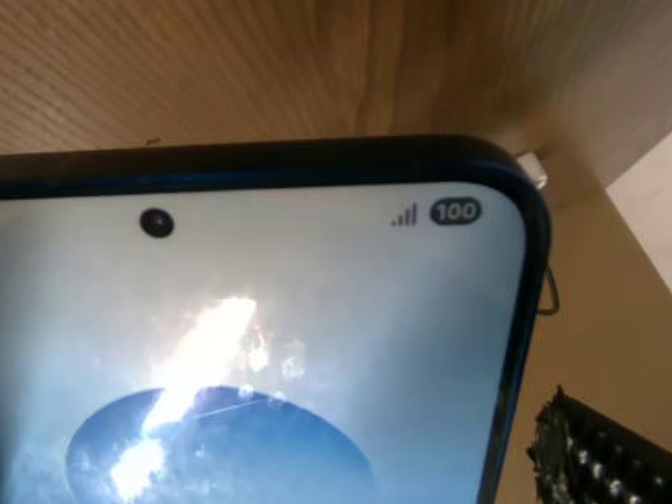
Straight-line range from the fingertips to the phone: 0.036 m.
